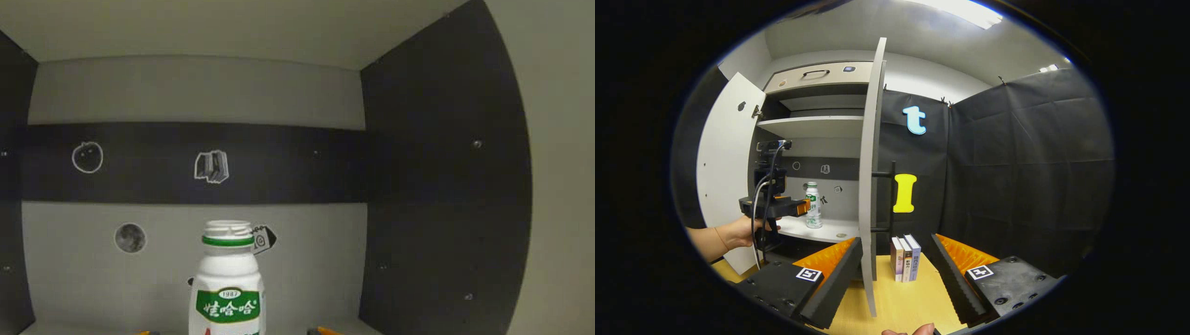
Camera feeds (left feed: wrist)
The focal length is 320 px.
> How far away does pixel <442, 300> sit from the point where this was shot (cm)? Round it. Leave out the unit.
31
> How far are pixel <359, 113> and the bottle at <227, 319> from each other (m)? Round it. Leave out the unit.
0.41
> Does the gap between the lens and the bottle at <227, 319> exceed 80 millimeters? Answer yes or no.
Yes
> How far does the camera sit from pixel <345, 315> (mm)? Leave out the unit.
467
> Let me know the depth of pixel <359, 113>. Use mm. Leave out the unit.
507
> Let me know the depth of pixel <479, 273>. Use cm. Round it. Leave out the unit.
27
